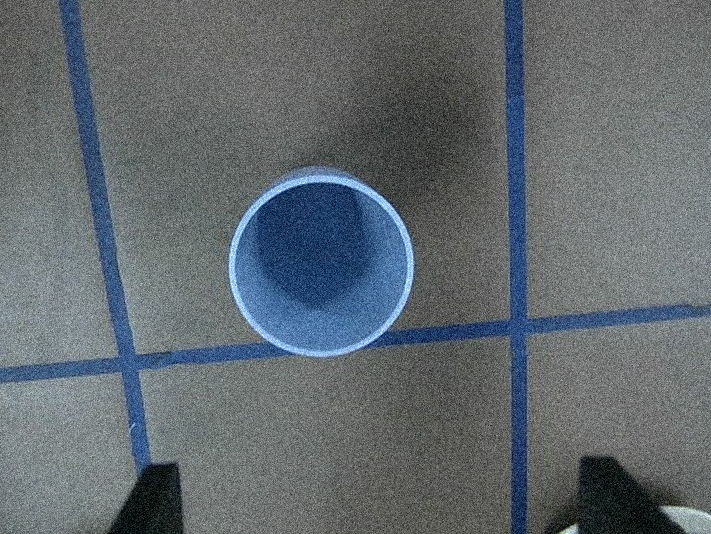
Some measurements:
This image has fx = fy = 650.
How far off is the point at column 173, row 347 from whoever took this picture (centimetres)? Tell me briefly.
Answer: Approximately 39.1 cm.
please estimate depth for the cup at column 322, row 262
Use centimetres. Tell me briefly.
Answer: Roughly 37.9 cm from the viewpoint.
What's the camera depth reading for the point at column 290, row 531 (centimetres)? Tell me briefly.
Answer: About 43.4 cm.
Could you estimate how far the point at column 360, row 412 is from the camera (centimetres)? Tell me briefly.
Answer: 41.4 cm from the camera.
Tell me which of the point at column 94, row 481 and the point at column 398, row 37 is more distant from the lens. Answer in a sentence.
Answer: The point at column 94, row 481 is the farther one.
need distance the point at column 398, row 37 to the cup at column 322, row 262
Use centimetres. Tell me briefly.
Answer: Somewhere around 13.2 cm.
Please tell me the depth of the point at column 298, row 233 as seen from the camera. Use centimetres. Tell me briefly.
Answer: Approximately 37.6 cm.
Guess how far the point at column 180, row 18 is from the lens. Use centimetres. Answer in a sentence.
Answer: It's roughly 33.9 cm from the lens.
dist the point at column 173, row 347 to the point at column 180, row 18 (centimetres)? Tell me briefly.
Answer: roughly 18.9 cm
